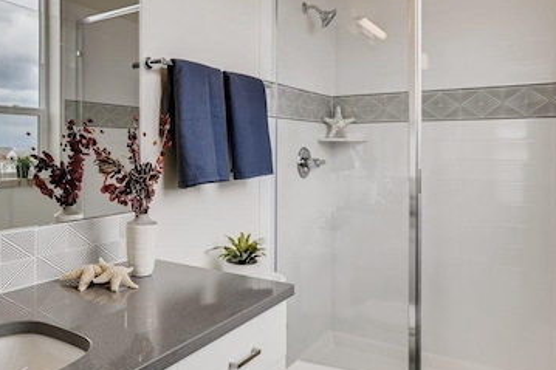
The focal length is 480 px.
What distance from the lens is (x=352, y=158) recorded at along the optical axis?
2.58m

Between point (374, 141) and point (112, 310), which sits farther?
point (374, 141)

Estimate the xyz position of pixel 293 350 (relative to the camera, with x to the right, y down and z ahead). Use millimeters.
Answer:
(62, 810, 2482)

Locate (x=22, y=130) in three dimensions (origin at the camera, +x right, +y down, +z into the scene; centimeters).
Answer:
(-65, -14, 116)

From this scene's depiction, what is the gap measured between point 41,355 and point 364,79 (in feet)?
6.71

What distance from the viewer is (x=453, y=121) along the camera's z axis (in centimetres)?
264

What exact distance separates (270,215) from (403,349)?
89cm

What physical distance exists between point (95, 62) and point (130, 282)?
0.64m

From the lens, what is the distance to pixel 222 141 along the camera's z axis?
178 cm

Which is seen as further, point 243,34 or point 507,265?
point 507,265

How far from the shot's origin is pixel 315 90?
2571 millimetres

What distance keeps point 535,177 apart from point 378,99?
822mm

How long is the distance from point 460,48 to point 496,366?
62.8 inches

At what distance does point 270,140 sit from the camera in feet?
7.28

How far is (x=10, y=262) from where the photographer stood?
44.4 inches

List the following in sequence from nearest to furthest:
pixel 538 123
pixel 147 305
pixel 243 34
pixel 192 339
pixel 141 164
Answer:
pixel 192 339 < pixel 147 305 < pixel 141 164 < pixel 243 34 < pixel 538 123

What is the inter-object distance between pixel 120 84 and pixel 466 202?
1927 mm

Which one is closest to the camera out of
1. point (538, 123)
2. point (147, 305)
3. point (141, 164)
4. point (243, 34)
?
point (147, 305)

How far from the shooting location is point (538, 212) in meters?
2.53

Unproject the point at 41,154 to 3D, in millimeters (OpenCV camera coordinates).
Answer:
(-631, -82, 1217)

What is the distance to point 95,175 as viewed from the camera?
1368 millimetres

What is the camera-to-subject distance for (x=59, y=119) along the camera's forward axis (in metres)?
1.26

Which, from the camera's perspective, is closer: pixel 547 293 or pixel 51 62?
pixel 51 62
